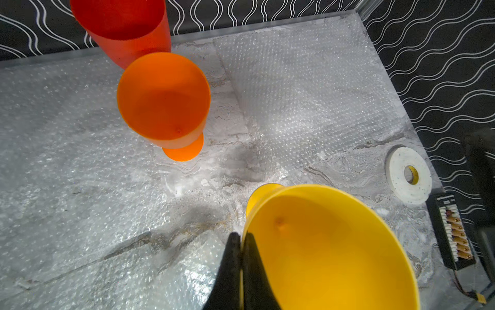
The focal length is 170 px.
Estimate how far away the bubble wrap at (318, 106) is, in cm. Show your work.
Real size ≈ 30.5 cm
Edges: (290, 25), (335, 152)
Size in pixels = sqrt((335 - 290)^2 + (152 - 25)^2) = 135 px
Distance = focal length * real size / size in pixels = 170 * 30.5 / 135 = 38.4 cm
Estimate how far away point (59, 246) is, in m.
0.249
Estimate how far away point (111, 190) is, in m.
0.275
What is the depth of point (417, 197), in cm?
40.0
